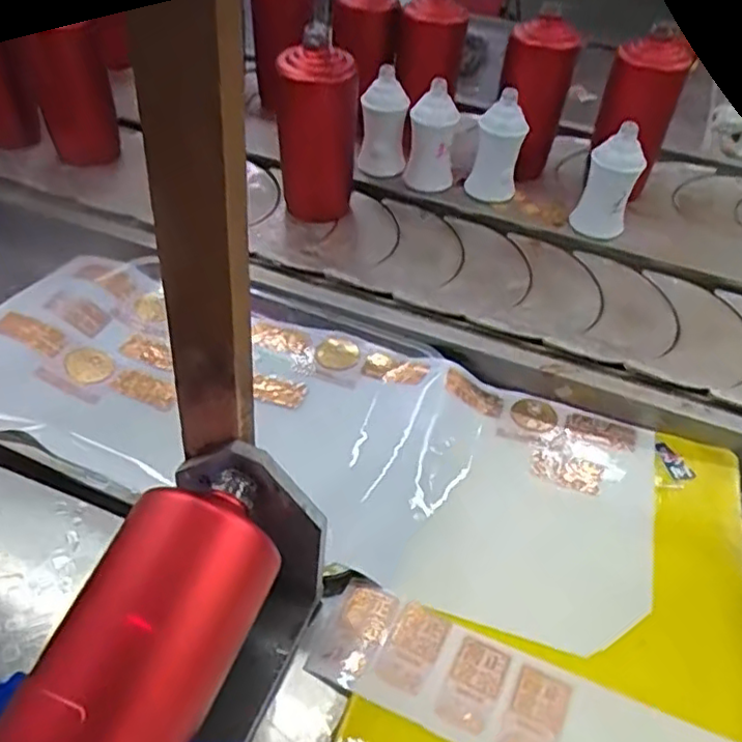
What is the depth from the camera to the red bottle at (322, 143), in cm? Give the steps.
Edge pixels: (317, 48), (317, 222)
Real size across the line of sight ≈ 19.5 cm
Apparent size = 222 - 48 = 174 px
Focal length ≈ 670 px
Depth = focal length · real size / apparent size = 670 · 19.5 / 174 = 75.1 cm
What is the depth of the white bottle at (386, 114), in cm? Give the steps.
Edge pixels: (387, 63), (380, 178)
Real size across the line of sight ≈ 14.4 cm
Apparent size = √((387 - 380)² + (178 - 63)²) = 115 px
Depth = focal length · real size / apparent size = 670 · 14.4 / 115 = 83.9 cm
